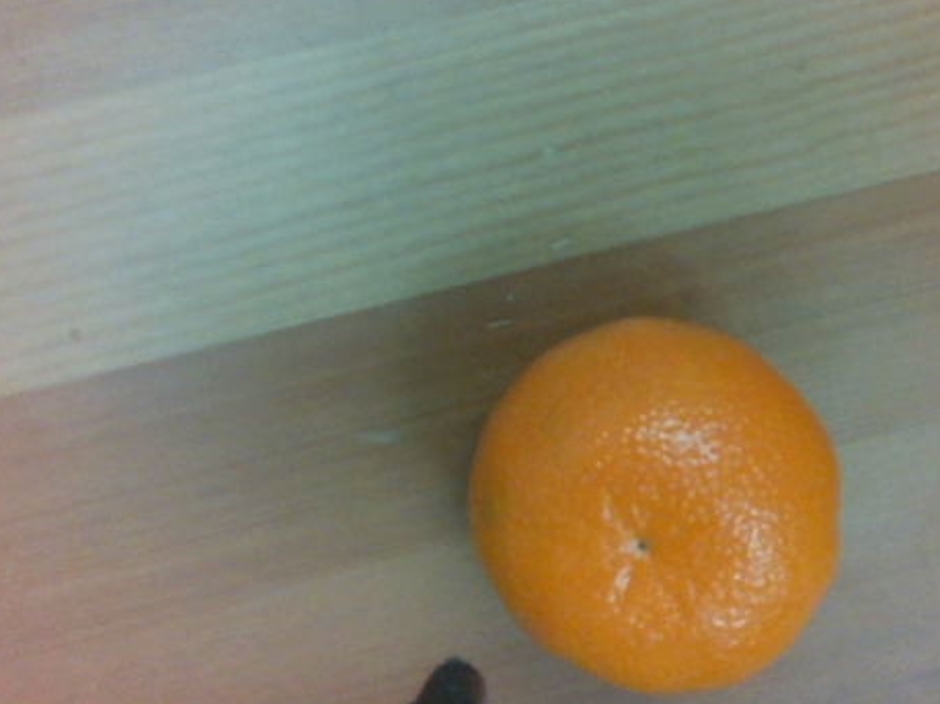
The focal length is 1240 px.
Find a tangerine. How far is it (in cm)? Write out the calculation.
Pixel: (657, 505)
Edge pixels: (511, 388), (806, 624)
Size in pixels = sqrt((806 - 511)^2 + (624 - 388)^2) = 378 px
Physical size: about 4.9 cm
Depth = focal length * physical size / size in pixels = 1240 * 4.9 / 378 = 16.1 cm
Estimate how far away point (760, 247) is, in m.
0.20
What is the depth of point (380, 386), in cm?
19.1
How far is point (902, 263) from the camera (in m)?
0.20
